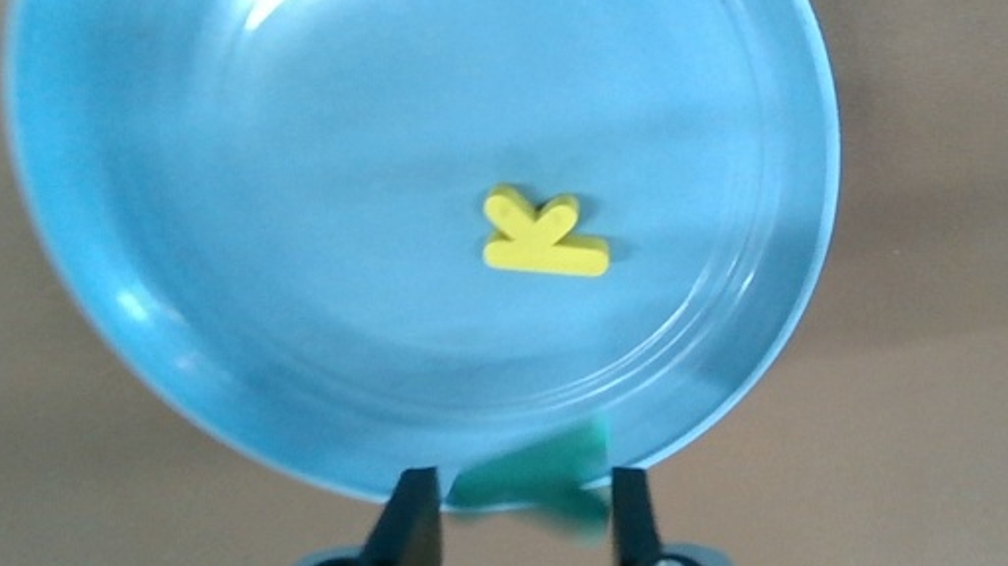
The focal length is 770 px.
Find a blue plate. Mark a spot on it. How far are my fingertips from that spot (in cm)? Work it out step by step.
Where the fingertips would meet: at (524, 510), depth ≈ 16.4 cm
Blue plate: at (233, 38), depth ≈ 18.4 cm
Forward = object depth − fingertip depth = 18.4 − 16.4 = 2.0 cm
Right of the fingertips ≈ -7.2 cm
Down from the fingertips ≈ -10.7 cm
Straight-line distance = √(forward² + right² + down²) = √(2.0² + (-7.2)² + (-10.7)²) = 13.1 cm
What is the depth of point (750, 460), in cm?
24.0
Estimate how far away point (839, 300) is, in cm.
21.5
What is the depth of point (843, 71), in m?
0.189
